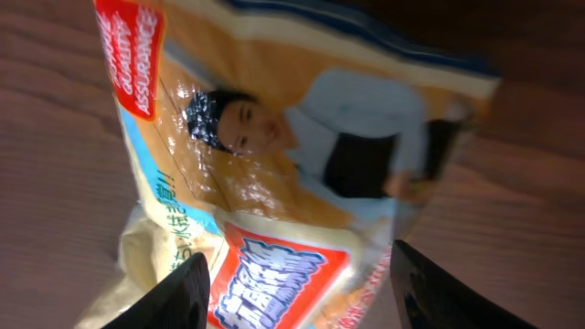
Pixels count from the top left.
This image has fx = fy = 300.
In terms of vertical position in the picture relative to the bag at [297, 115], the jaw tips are further down.
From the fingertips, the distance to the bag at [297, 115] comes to 5 centimeters.
